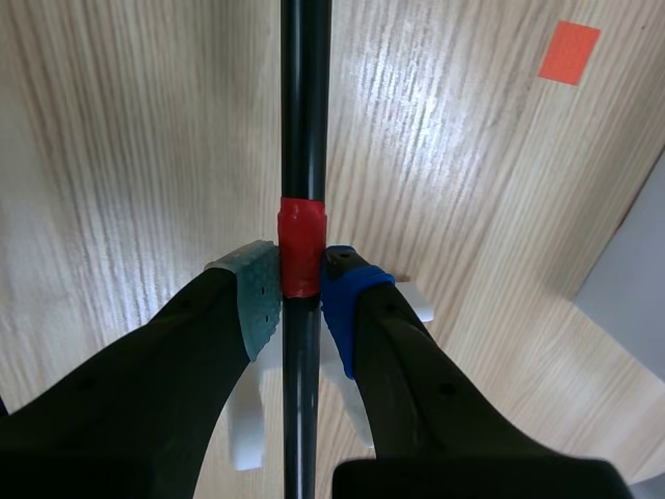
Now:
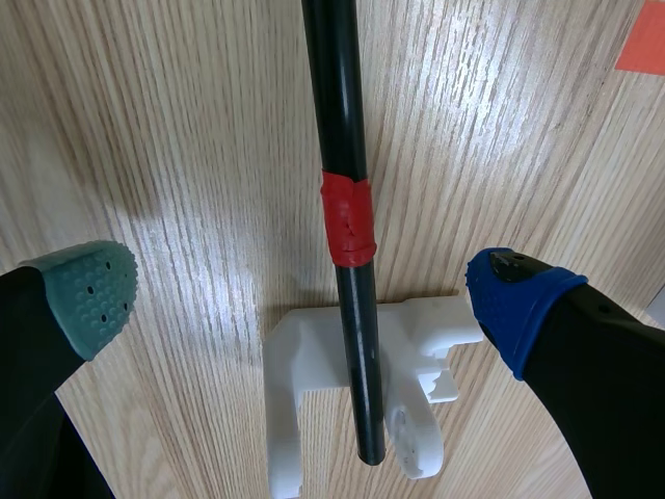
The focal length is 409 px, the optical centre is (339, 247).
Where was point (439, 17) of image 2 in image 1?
[392, 18]
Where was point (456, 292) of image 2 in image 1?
[408, 278]
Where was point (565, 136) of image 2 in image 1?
[500, 133]
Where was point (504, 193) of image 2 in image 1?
[449, 184]
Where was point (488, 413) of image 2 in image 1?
hidden
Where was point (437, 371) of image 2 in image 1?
hidden
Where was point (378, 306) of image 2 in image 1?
hidden
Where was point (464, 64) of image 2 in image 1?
[414, 62]
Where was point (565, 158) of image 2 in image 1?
[501, 153]
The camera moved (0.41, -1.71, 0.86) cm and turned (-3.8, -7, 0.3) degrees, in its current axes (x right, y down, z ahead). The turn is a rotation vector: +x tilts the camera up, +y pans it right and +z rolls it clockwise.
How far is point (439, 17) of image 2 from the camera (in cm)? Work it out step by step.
Same point in image 1: (392, 18)
Lens distortion: small
Corrected for the turn = (392, 18) rotated by (3.8, 7, -0.3) degrees = (446, -26)
Disparity in y = -26 - 17 = -43 px
Pixels from centre = -26 - 247 = -273 px
Depth = (focal length · move down - pixels from centre · move ahead) / disparity = (409 · (-1.71) - (-273) · 0.86) / (-43) = (-699.39 - (-234.78)) / (-43) = -464.61 / (-43) = 10.8 cm
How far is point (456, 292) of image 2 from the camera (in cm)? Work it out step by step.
Same point in image 1: (408, 278)
Lens distortion: small
Corrected for the turn = (408, 278) rotated by (3.8, 7, -0.3) degrees = (461, 251)
Disparity in y = 251 - 292 = -41 px
Pixels from centre = 251 - 247 = 4 px
Depth = (focal length · move down - pixels from centre · move ahead) / disparity = (409 · (-1.71) - 4 · 0.86) / (-41) = (-699.39 - 3.44) / (-41) = -702.83 / (-41) = 17.1 cm
